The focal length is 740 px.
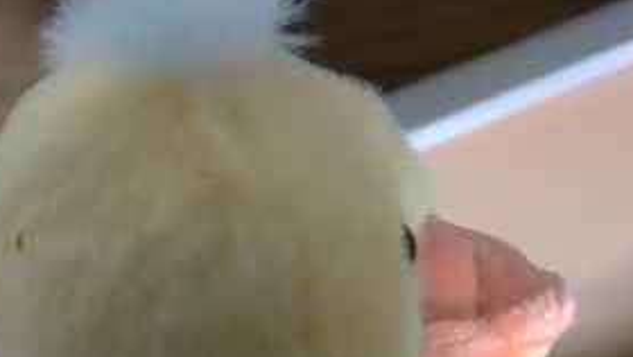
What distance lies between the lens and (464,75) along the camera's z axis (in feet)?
0.946

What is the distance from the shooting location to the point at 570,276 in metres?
0.324

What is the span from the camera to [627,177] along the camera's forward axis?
32.4 centimetres

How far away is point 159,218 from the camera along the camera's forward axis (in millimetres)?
75

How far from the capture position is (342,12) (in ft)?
0.958

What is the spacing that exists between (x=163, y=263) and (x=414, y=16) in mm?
241

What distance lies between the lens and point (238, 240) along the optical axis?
7.7cm

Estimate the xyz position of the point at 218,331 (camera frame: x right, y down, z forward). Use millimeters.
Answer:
(-10, 16, 74)

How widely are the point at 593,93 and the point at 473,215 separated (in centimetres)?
6.7

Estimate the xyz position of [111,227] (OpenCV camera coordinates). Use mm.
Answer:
(-21, 5, 74)

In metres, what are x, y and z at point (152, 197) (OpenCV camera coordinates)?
(-0.017, 0.002, 0.076)

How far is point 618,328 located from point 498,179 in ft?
0.279

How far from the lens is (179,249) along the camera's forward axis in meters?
0.075

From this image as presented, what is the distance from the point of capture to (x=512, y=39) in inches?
12.12

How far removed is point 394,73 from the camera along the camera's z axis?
299 mm
